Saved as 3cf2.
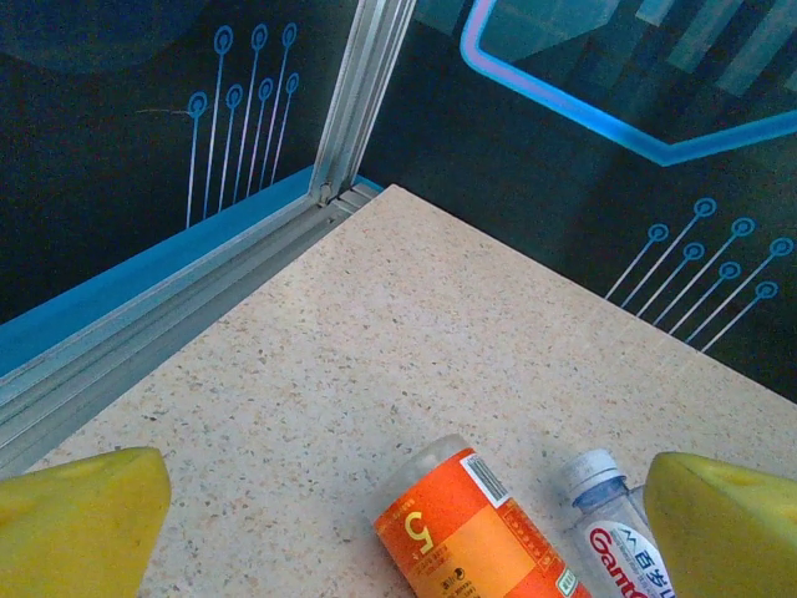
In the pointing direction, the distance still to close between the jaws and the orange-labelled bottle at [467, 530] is 6 cm.
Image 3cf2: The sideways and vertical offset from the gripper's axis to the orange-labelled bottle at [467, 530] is 2 cm right and 9 cm down.
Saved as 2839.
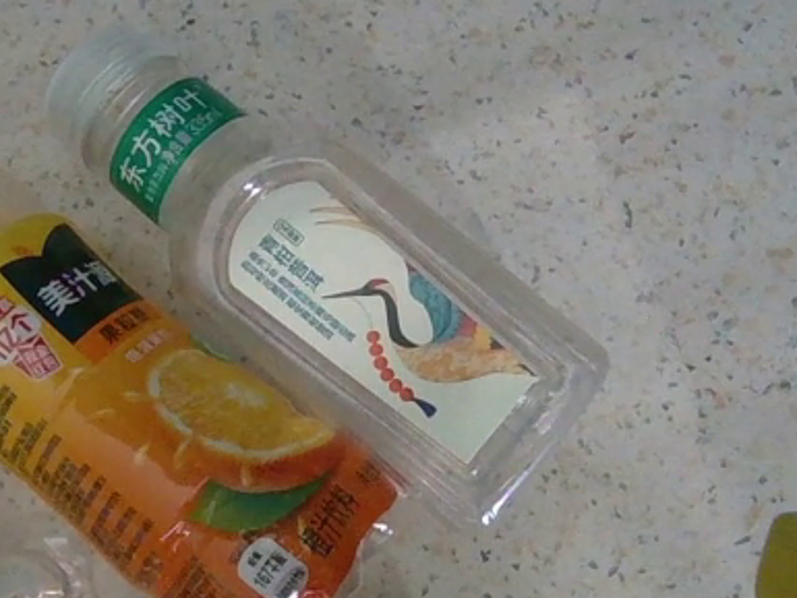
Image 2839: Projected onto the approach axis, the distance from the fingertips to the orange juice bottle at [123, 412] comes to 9 cm.
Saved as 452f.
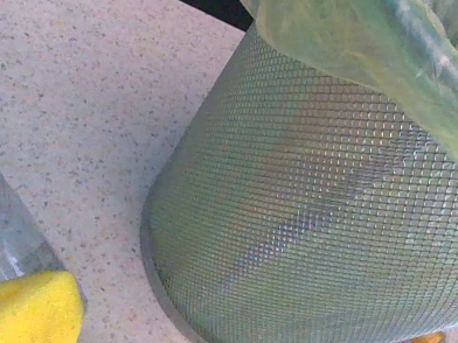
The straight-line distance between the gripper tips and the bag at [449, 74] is 8 cm.
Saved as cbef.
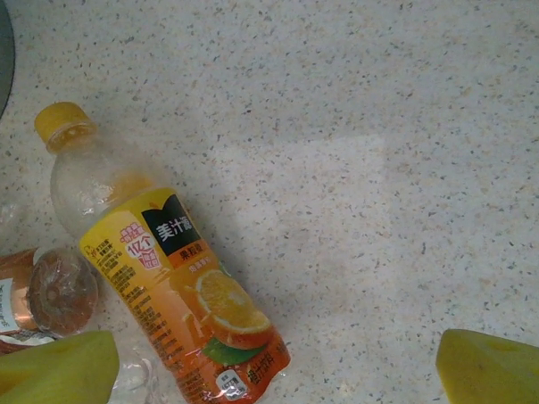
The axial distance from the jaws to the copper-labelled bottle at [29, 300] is 7 cm.
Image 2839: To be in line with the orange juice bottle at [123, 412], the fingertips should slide 5 cm left.
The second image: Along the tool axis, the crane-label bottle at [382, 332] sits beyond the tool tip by 9 cm.
